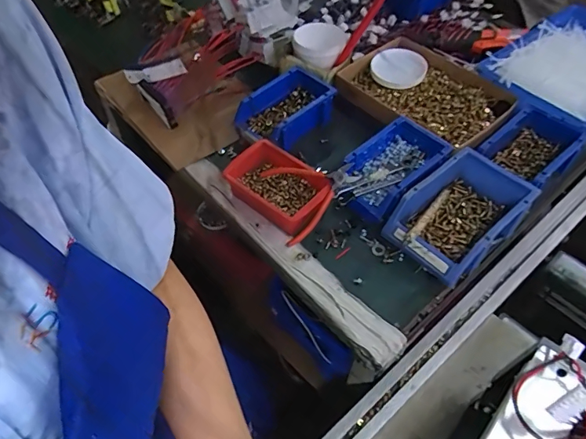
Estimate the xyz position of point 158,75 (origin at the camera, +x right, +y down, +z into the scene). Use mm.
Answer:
(-246, -262, 790)

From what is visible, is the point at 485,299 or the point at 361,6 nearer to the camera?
the point at 485,299

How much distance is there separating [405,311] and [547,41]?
583 millimetres

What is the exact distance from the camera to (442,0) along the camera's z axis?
3.188ft

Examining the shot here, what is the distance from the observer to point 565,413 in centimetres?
34.1

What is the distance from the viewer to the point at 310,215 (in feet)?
2.168

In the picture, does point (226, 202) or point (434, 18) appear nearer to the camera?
point (226, 202)

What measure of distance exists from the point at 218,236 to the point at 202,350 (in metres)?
0.726

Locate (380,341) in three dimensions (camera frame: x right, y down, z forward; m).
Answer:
(0.112, 0.158, 0.578)

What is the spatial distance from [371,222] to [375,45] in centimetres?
46.1

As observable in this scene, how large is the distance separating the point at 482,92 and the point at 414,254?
349 millimetres

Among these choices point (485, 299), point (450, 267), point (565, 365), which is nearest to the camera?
point (565, 365)

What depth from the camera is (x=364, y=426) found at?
0.544 metres

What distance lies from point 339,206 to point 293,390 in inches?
21.96

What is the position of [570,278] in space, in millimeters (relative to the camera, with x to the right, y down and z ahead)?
(410, 88, 679)

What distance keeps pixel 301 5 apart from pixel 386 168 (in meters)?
0.520

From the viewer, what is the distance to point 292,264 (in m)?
0.646

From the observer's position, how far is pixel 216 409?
36.0 cm

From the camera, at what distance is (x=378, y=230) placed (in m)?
0.665

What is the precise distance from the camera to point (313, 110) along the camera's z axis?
0.764 metres

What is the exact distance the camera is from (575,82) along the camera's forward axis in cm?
75.5

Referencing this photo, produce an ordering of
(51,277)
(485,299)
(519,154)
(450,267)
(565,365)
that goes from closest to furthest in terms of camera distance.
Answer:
(51,277) → (565,365) → (450,267) → (485,299) → (519,154)
